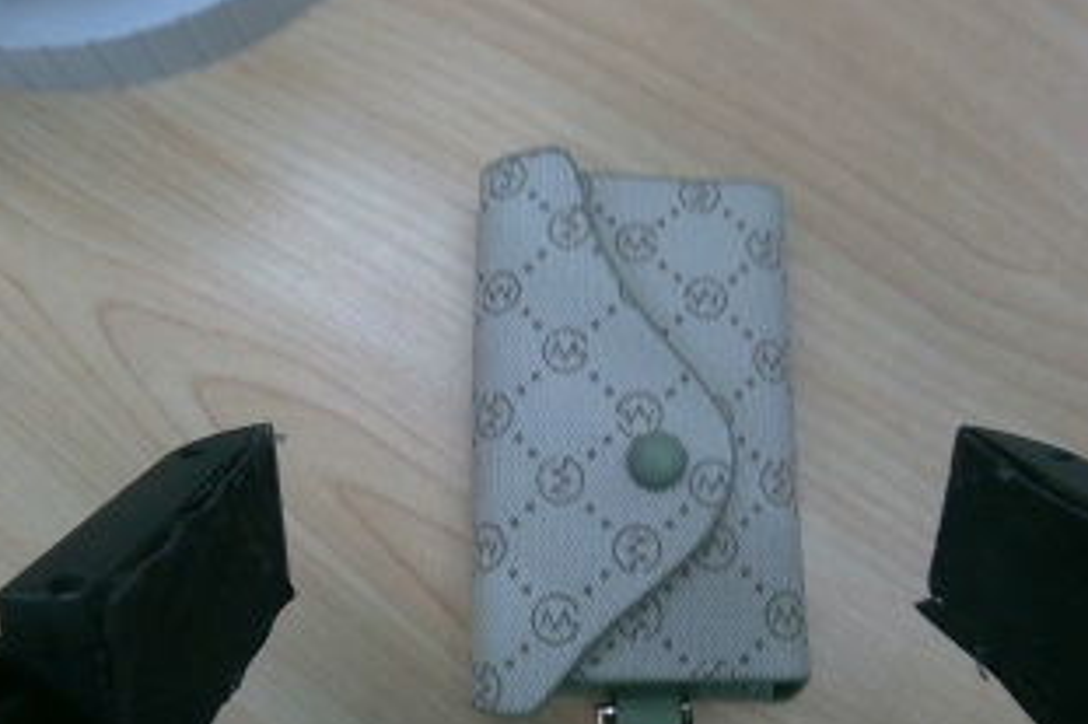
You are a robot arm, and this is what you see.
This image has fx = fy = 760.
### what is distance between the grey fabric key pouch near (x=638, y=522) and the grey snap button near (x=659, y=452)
Approximately 13 mm.

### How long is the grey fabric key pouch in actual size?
I'd put the grey fabric key pouch at 101 mm.

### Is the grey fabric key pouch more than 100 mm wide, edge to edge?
no

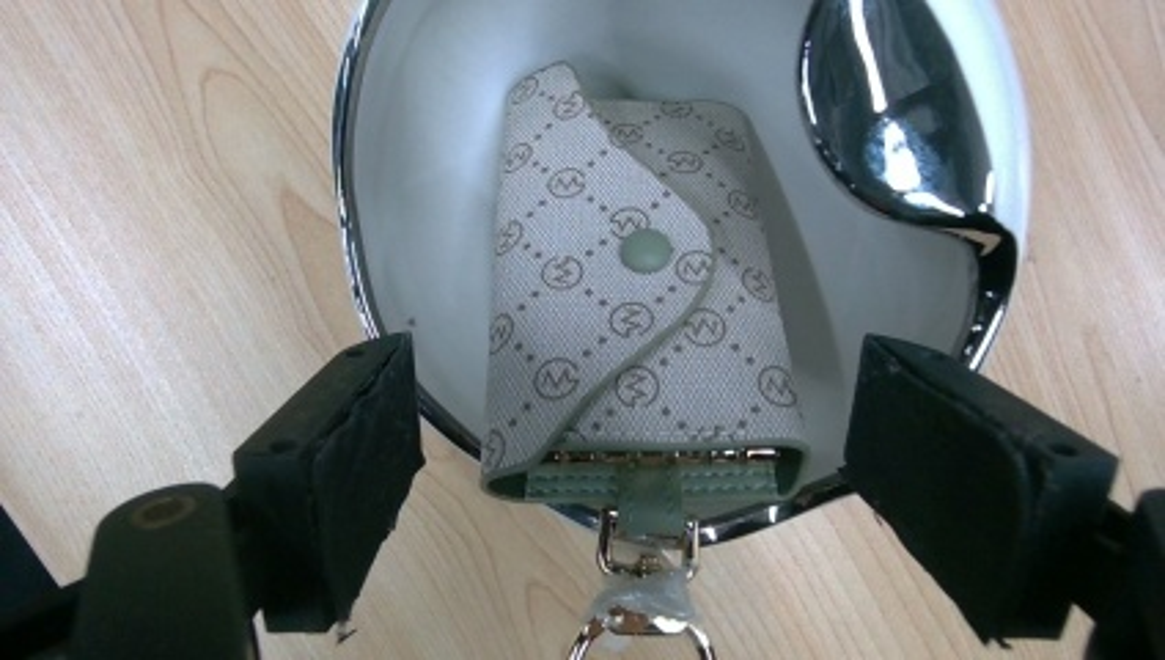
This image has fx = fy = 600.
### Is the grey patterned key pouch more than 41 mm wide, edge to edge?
yes

